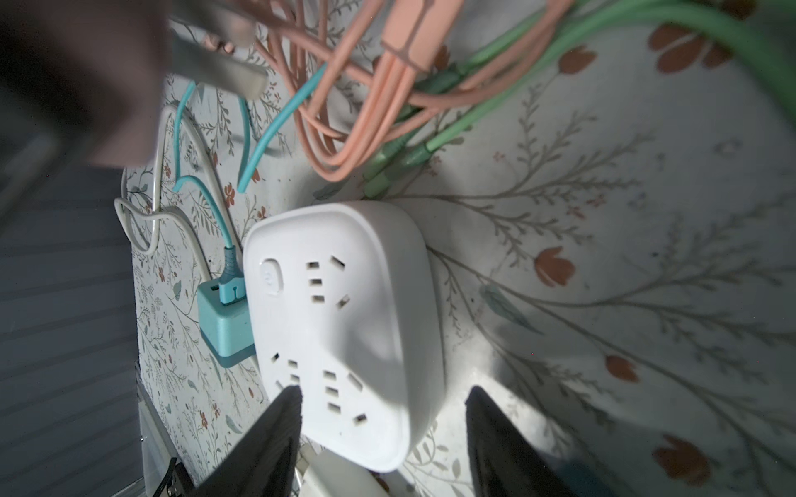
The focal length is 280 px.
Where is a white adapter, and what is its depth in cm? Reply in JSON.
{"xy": [336, 261], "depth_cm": 10.4}
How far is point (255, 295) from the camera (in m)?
0.140
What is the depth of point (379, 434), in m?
0.099
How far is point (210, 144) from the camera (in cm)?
21.5
